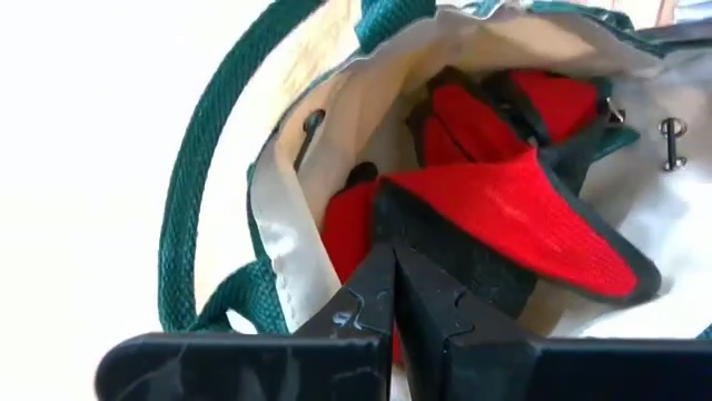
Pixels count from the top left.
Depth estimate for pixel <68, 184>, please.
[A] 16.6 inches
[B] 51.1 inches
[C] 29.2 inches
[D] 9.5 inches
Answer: D
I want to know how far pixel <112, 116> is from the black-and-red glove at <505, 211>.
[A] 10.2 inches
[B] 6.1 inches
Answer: A
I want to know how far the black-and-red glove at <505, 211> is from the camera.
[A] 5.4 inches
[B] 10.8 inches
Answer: A
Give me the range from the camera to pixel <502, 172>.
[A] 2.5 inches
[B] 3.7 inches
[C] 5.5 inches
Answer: C
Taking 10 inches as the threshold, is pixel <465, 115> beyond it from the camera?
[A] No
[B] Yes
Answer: A
